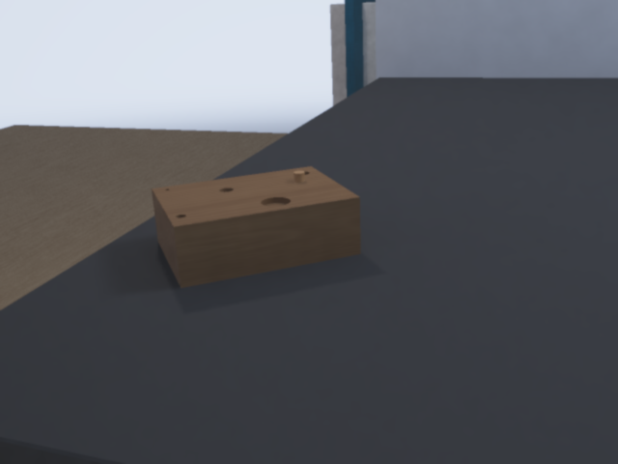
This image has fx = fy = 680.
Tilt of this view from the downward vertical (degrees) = 70
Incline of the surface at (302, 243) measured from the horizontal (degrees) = 90
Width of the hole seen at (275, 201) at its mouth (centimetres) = 3.2
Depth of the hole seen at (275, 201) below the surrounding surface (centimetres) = 0.7
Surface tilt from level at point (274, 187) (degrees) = 0
